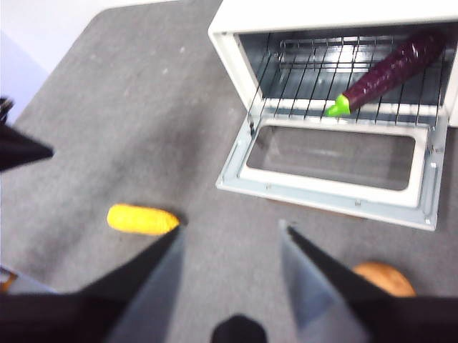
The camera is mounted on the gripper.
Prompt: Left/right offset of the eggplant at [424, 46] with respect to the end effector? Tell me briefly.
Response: Close to 22.5 centimetres right.

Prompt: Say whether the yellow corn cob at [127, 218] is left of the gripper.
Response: Yes

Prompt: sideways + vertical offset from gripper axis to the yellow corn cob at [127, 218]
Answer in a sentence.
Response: Move 17.1 centimetres left and 18.8 centimetres down.

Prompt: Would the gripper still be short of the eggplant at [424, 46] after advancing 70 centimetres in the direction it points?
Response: No

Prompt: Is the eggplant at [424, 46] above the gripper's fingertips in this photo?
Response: Yes.

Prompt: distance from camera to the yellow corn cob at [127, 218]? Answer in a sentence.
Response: It's roughly 52.1 centimetres from the lens.

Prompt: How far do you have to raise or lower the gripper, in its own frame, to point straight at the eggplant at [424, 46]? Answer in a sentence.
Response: The gripper should go 7.1 centimetres up.

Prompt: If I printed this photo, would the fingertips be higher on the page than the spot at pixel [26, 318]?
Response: Yes.

